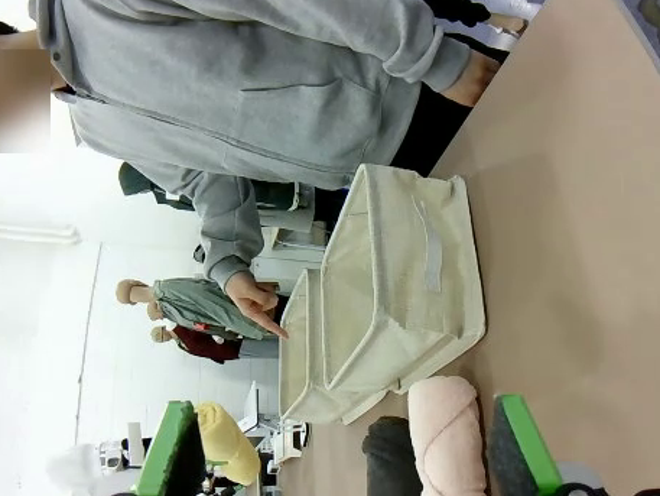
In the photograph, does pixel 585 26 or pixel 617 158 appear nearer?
pixel 617 158

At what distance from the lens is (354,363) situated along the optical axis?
2.045 ft

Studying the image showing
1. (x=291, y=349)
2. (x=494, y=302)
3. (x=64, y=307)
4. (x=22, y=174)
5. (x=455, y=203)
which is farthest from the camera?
(x=64, y=307)

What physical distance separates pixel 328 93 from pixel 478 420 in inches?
17.80

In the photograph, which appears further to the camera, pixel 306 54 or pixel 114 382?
pixel 114 382

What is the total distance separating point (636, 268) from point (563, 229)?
0.100m

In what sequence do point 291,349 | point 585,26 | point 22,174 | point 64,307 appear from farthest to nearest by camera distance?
point 64,307 > point 22,174 > point 291,349 > point 585,26

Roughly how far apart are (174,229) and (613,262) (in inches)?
194.01

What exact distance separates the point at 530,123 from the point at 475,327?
8.91 inches

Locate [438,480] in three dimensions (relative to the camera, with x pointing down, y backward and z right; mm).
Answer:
(235, -486, 108)

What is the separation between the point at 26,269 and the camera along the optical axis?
4.476 m

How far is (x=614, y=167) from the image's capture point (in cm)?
38.1

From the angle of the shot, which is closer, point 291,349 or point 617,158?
point 617,158

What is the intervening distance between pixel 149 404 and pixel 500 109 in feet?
14.931

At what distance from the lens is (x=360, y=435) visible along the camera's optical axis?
940mm

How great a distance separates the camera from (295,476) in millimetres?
2460

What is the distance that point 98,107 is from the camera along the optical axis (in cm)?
70.2

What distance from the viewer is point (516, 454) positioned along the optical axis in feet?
0.353

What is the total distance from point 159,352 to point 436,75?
4599 mm

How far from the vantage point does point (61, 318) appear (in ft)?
14.515

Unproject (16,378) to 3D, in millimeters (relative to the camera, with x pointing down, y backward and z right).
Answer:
(1107, -3967, -2793)

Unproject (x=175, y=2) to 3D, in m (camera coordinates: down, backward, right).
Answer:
(-0.291, -0.557, -0.185)

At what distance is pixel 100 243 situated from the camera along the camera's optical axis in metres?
4.934
